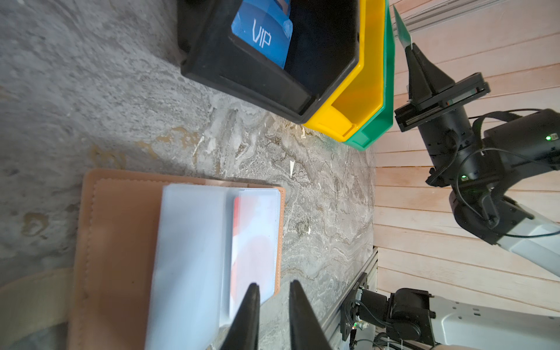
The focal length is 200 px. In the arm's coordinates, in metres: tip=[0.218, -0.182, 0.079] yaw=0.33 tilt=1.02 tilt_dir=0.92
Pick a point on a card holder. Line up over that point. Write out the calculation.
Card holder: pixel (121, 242)
Spot straight below the gripper: (212, 265)
Error right in the picture ≈ -0.044 m
Error up in the picture ≈ 0.022 m
Picture right, in the arm's axes = (cos(yaw), sin(yaw)) = (cos(0.33), sin(0.33)) = (0.946, 0.324)
Picture up, in the arm's axes = (-sin(yaw), cos(yaw)) = (-0.324, 0.946)
Move = error right * picture right + error up * picture up = -0.044 * (0.946, 0.324) + 0.022 * (-0.324, 0.946) = (-0.049, 0.007) m
Target = tip + move = (0.218, -0.182) + (-0.049, 0.007) = (0.169, -0.175) m
Length of the move = sqrt((-0.049)^2 + 0.007^2) = 0.049 m
Lined up before the move (within 0.02 m)? 0.049 >= 0.02, so no
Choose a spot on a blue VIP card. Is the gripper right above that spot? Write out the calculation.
Blue VIP card: pixel (260, 36)
Spot straight below the gripper: (212, 265)
Error right in the picture ≈ 0.036 m
Error up in the picture ≈ 0.155 m
Picture right, in the arm's axes = (cos(yaw), sin(yaw)) = (cos(0.33), sin(0.33)) = (0.946, 0.324)
Picture up, in the arm's axes = (-sin(yaw), cos(yaw)) = (-0.324, 0.946)
Move = error right * picture right + error up * picture up = 0.036 * (0.946, 0.324) + 0.155 * (-0.324, 0.946) = (-0.016, 0.158) m
Target = tip + move = (0.218, -0.182) + (-0.016, 0.158) = (0.202, -0.024) m
Length of the move = sqrt((-0.016)^2 + 0.158^2) = 0.159 m
Lined up (within 0.02 m)? 0.159 >= 0.02, so no
